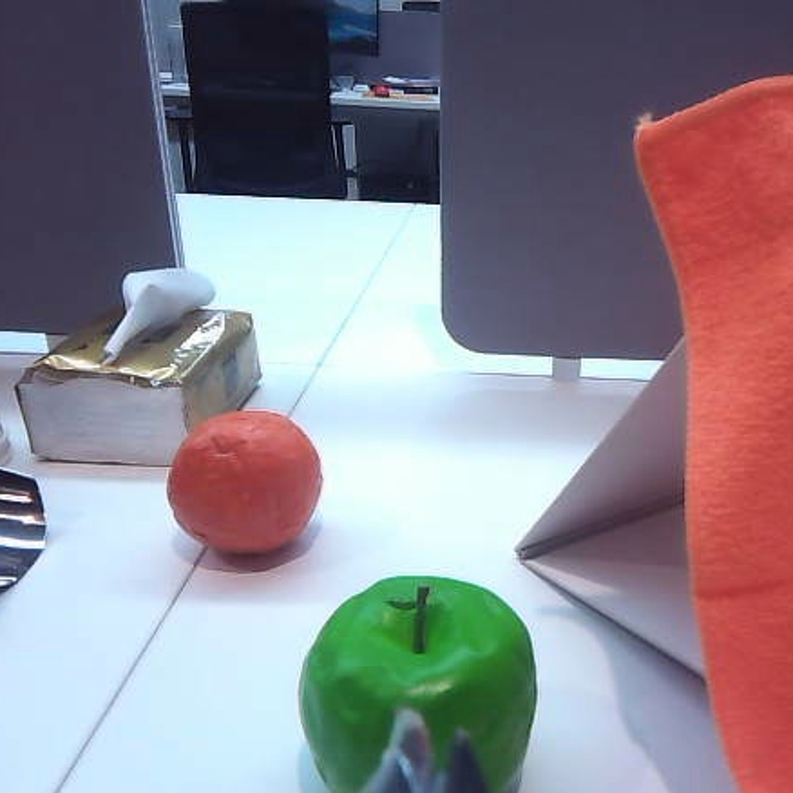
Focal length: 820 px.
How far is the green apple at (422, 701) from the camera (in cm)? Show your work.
Real size ≈ 7.7 cm
Opposite edges: (299, 707), (536, 696)
Apparent size = √((536 − 299)² + (707 − 696)²) = 237 px
Depth = focal length × real size ÷ apparent size = 820 × 7.7 ÷ 237 = 26.6 cm
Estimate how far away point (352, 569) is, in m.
0.417
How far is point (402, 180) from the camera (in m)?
4.023
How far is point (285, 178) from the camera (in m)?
2.957
